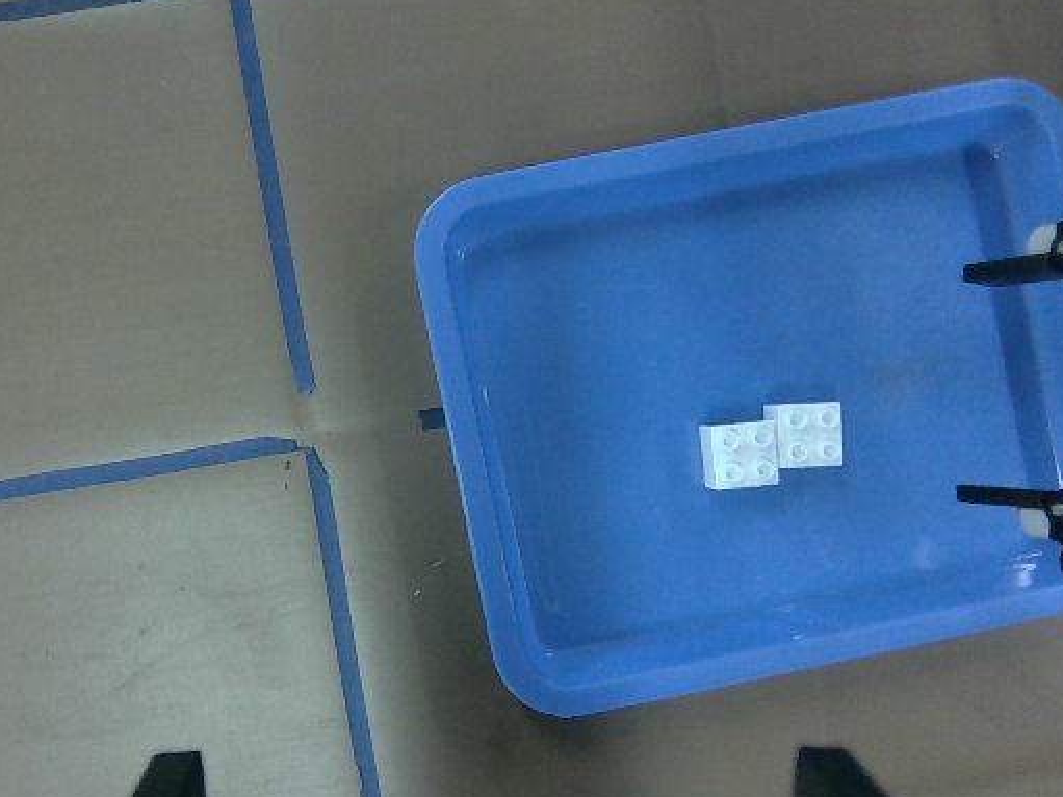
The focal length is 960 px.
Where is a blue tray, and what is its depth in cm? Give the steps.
Location: (635, 296)
Edges: (733, 130), (836, 661)
Apparent size = sqrt((836 - 733)**2 + (661 - 130)**2) = 541 px
Actual size ~ 26.5 cm
Distance = focal length * actual size / apparent size = 960 * 26.5 / 541 = 47.0 cm
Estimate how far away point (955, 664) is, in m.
0.50
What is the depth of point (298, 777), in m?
0.49
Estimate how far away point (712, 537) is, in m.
0.50
